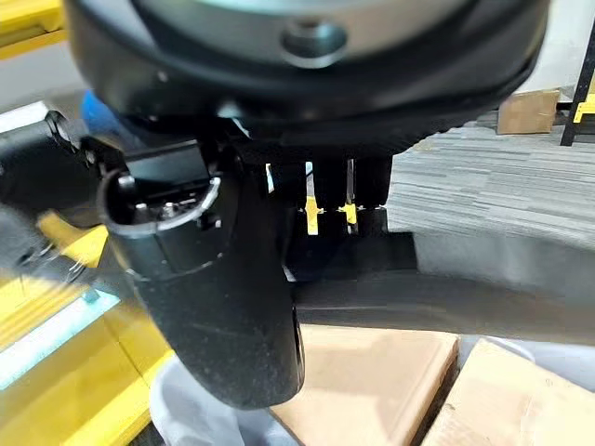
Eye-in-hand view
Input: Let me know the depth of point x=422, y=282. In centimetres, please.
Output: 8.6
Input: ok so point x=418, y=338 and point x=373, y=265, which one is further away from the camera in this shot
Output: point x=418, y=338
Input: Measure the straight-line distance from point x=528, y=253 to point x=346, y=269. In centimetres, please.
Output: 5.5
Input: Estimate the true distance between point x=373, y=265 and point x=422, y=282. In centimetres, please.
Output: 1.5
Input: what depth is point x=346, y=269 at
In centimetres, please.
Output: 8.9
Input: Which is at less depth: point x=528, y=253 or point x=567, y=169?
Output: point x=528, y=253
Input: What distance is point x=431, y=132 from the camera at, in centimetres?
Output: 6.5
